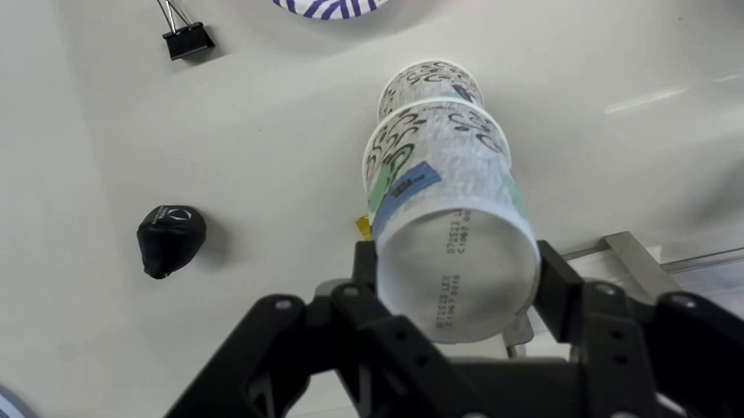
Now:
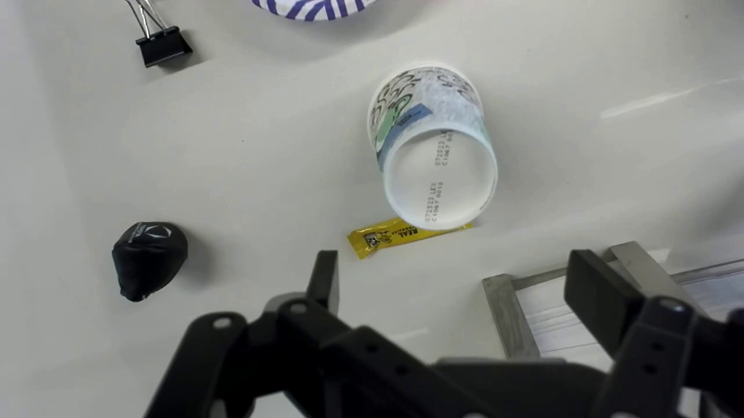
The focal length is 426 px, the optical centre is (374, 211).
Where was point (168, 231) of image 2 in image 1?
[189, 214]
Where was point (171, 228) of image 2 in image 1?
[191, 211]
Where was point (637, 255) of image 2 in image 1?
[629, 244]
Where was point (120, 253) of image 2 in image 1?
[144, 234]
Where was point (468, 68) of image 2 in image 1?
[472, 65]
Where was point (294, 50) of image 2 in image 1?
[309, 46]
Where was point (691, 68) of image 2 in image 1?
[686, 68]
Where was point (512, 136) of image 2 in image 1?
[514, 130]
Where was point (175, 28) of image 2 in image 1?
[199, 23]
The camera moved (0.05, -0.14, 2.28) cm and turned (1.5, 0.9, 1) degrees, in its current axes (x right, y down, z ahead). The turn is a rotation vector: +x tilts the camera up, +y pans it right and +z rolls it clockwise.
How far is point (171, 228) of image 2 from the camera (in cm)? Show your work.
In image 1: (191, 211)
Lens distortion: small
Without the rotation = (191, 211) rotated by (-1.5, -0.9, -1) degrees = (183, 225)
Parallax in x = 183 - 171 = 12 px
Pixels from centre = 183 - 374 = -191 px
Depth = (focal length * move right - pixels from centre * move ahead) / parallax = (426 * 0.05 - (-191) * 2.28) / 12 = (21.3 - (-435.48)) / 12 = 456.78 / 12 = 38.1 cm
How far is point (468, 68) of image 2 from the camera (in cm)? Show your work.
In image 1: (472, 65)
Lens distortion: small
Without the rotation = (472, 65) rotated by (-1.5, -0.9, -1) degrees = (462, 76)
Parallax in y = 76 - 68 = 8 px, too small to triangulate
Depth by eye ≈ 31.9 cm
